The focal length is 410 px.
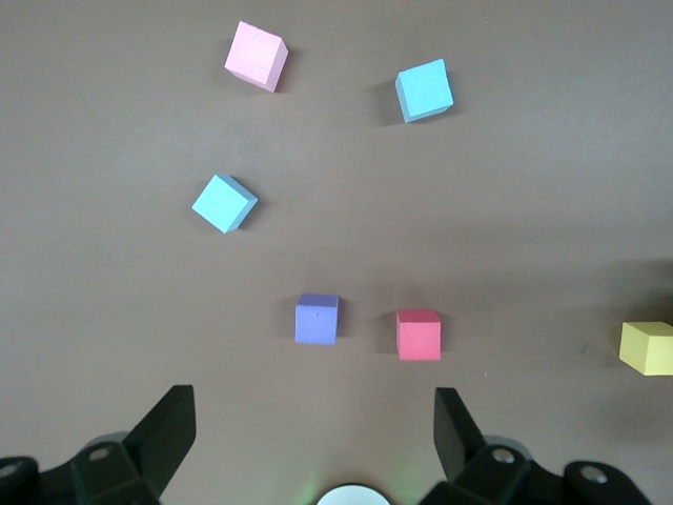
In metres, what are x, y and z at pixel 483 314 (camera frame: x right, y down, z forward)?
(0.231, 0.092, 0.654)

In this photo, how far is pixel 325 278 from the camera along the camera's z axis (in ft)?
2.150

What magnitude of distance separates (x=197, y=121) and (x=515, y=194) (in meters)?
0.498

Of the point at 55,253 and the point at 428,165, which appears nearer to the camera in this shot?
the point at 428,165

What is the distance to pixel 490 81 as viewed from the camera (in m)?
0.588

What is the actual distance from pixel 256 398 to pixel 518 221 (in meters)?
0.520

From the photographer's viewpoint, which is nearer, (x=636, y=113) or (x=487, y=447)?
(x=487, y=447)

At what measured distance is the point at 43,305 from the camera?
688 millimetres

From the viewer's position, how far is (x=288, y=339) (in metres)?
0.678

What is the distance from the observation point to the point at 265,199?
63.6cm

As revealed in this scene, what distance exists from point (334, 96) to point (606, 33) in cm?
39.2

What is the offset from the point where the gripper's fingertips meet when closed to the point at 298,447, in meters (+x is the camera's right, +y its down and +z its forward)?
(-0.063, 0.274, 0.551)

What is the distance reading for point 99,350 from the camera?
2.293 feet

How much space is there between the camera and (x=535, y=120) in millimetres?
595

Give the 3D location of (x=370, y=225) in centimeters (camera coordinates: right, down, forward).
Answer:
(4.8, -4.9, 63.6)

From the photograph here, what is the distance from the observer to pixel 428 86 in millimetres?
536

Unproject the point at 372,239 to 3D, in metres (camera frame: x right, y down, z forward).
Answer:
(0.052, -0.028, 0.640)

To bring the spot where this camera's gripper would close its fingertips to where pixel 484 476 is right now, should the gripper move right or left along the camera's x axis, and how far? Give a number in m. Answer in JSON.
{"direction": "right", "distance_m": 0.045}

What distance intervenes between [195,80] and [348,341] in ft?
1.544

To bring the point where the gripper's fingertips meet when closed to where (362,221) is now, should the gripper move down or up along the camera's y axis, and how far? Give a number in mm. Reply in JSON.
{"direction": "up", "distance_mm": 118}

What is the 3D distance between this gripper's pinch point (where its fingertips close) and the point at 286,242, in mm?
496

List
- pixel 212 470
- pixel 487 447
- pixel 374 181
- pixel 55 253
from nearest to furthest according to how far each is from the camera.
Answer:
pixel 487 447 < pixel 374 181 < pixel 55 253 < pixel 212 470

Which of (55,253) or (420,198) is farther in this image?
(55,253)

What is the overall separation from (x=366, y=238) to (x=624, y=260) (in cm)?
40.2

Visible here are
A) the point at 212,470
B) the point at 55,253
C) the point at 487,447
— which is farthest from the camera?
the point at 212,470

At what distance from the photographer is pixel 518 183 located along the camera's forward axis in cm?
61.3

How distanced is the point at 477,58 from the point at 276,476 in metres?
0.763
